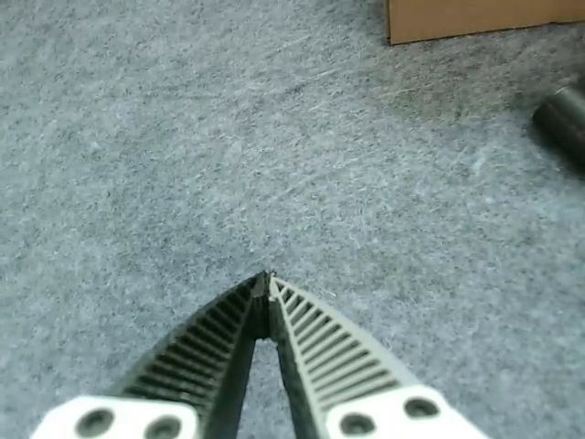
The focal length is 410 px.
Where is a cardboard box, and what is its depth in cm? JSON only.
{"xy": [415, 20], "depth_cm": 17.1}
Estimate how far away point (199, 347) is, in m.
0.095
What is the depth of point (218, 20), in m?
0.220
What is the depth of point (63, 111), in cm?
23.1
